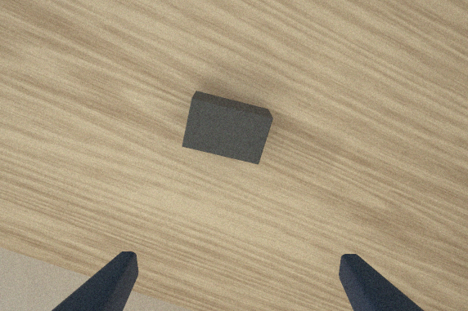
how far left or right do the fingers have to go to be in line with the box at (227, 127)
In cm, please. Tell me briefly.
About 1.0 cm to the left.
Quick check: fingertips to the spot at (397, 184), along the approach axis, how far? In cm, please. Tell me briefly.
About 22.5 cm.
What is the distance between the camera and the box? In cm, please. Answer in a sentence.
I'd estimate 28.2 cm.
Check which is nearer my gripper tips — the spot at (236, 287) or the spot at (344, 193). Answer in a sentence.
The spot at (344, 193) is the closer one.
